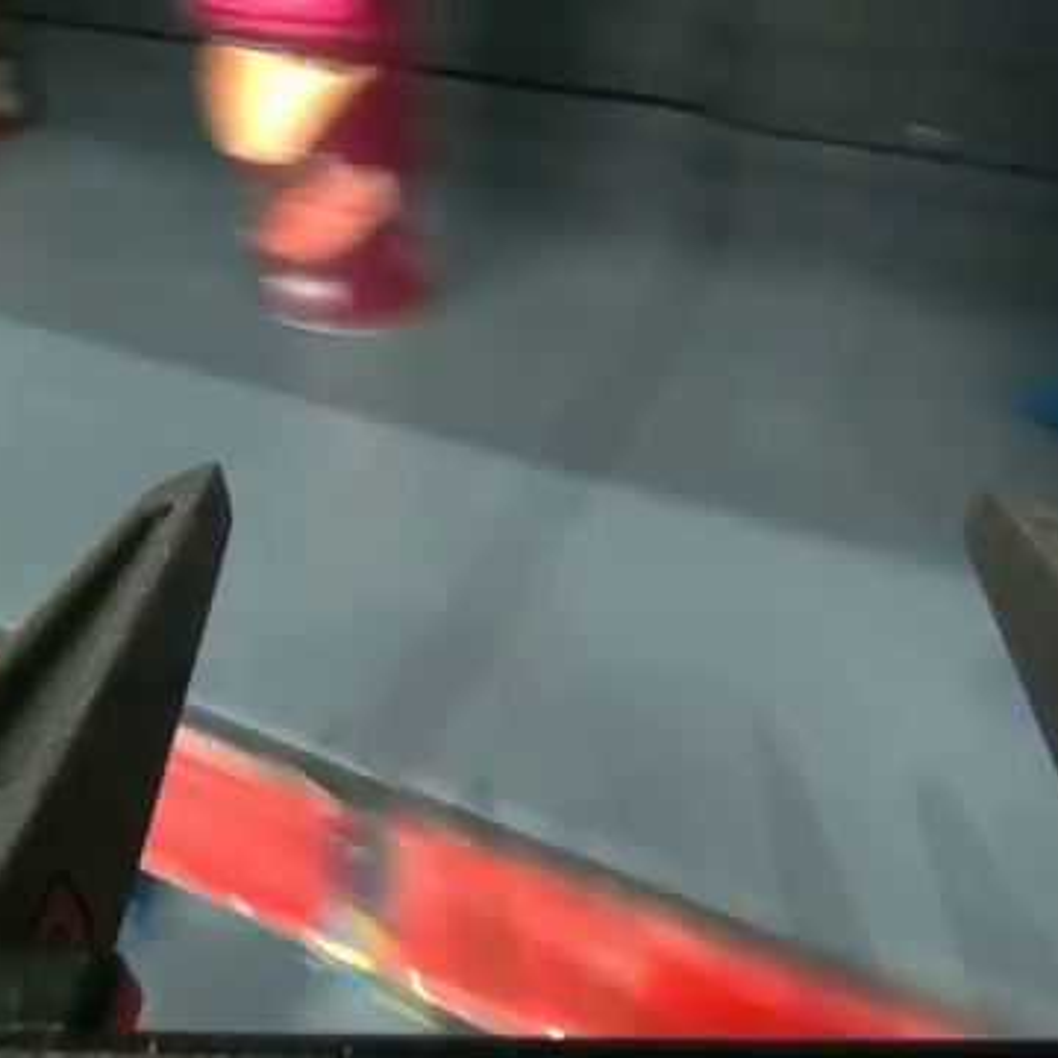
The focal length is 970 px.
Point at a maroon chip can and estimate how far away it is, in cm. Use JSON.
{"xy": [301, 57], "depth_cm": 31.5}
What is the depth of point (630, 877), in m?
0.223
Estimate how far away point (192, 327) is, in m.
0.386
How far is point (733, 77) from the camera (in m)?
0.395
